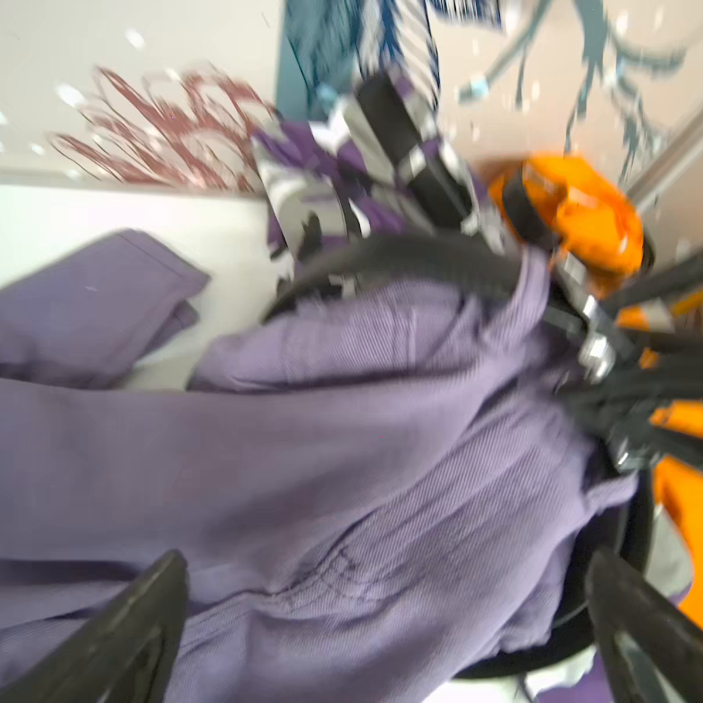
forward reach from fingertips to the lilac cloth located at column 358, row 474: 6.7 cm
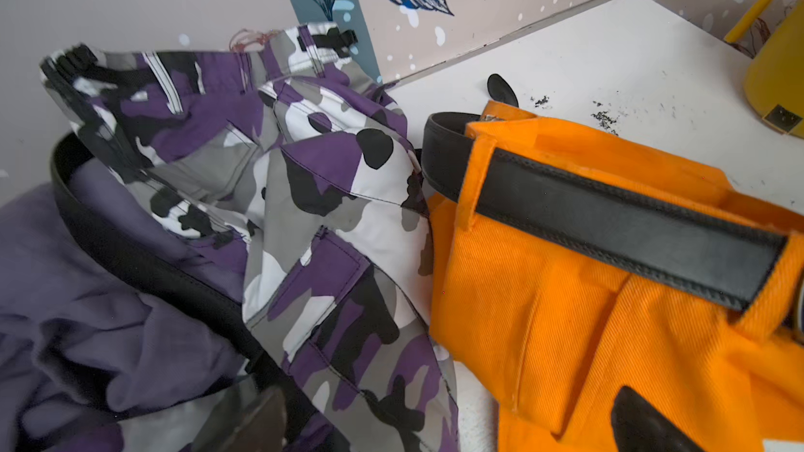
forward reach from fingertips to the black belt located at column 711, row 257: 5.5 cm
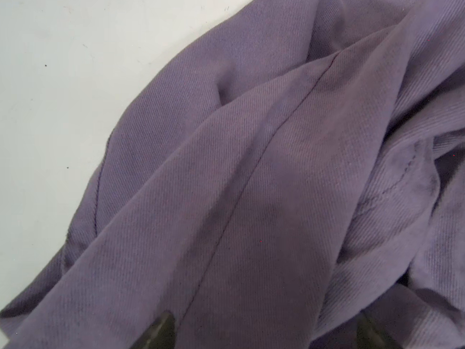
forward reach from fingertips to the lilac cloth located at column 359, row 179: 3.2 cm
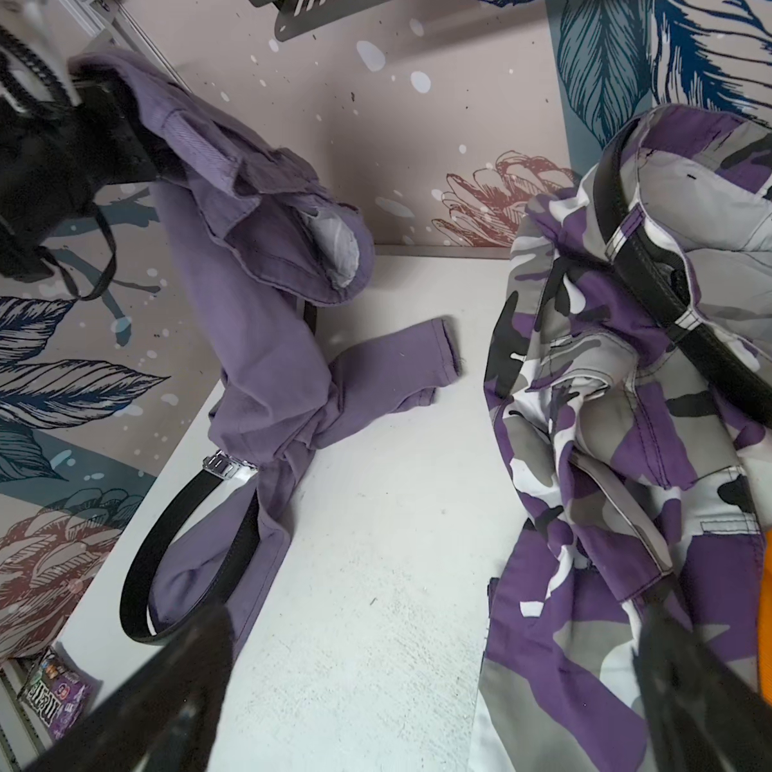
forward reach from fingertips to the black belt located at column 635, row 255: 27.1 cm
